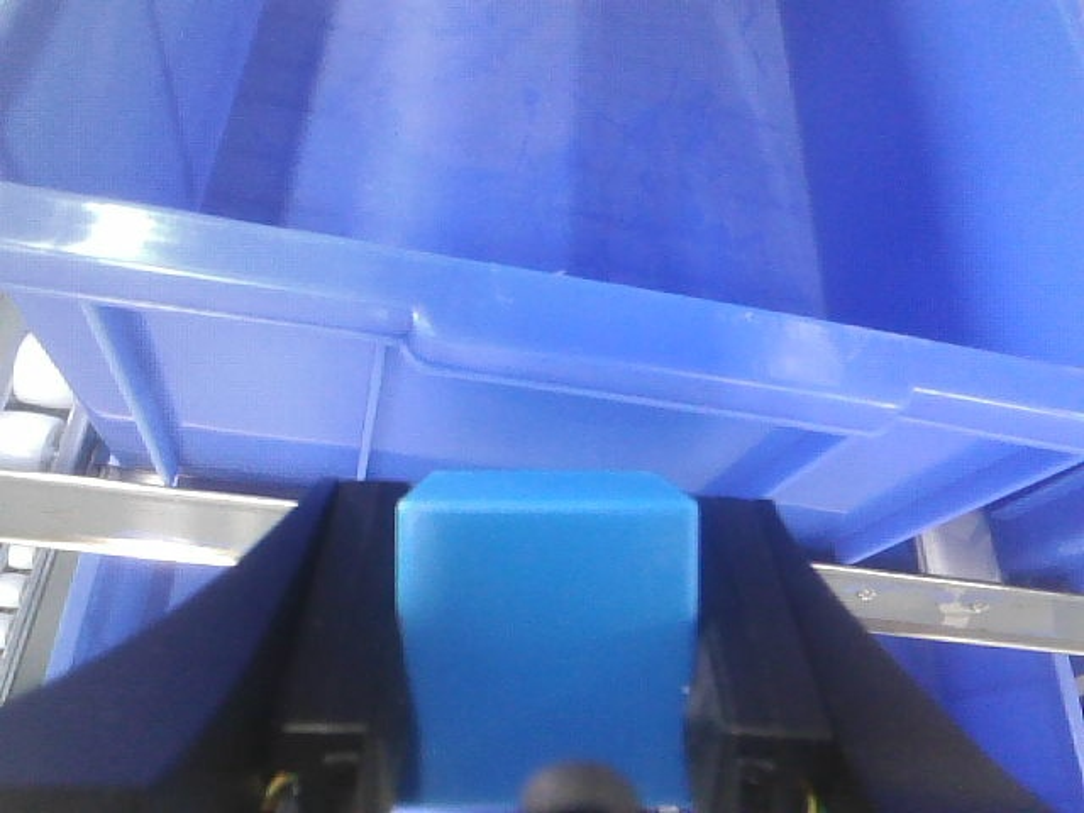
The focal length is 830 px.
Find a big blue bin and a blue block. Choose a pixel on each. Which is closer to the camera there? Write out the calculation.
Big blue bin: pixel (729, 246), depth ≈ 44.3 cm
Blue block: pixel (547, 585), depth ≈ 9.4 cm
Comparison: 9.4 < 44.3
Closer to the camera: blue block
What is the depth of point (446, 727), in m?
0.094
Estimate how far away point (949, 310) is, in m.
0.343
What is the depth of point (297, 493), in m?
0.326
